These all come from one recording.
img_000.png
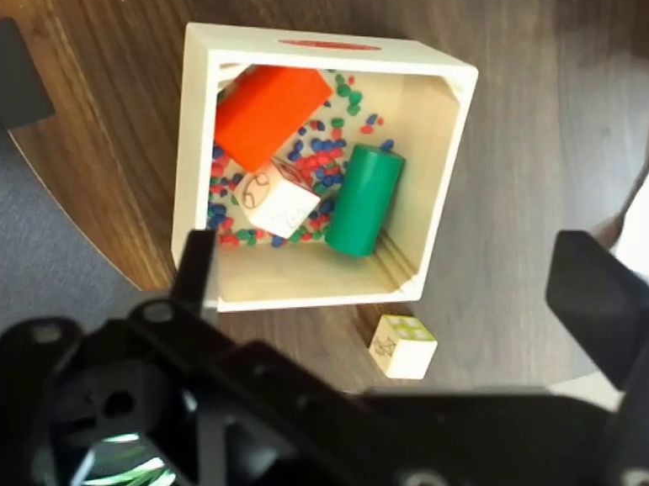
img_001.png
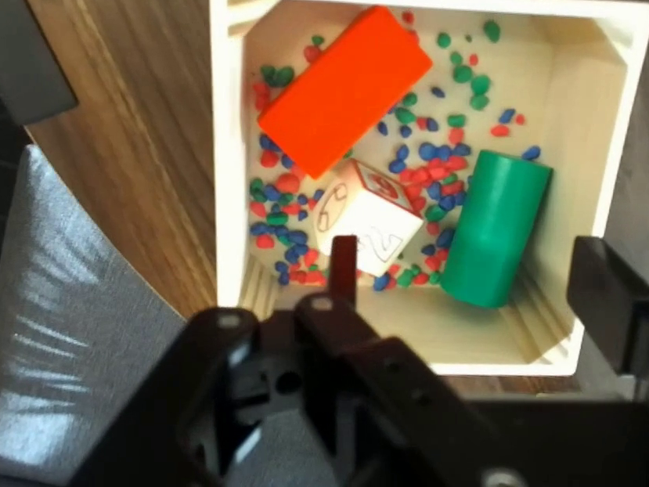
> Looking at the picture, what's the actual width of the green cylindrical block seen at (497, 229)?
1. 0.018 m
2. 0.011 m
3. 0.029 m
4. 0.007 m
3
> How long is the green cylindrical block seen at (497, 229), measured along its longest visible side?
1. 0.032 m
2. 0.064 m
2
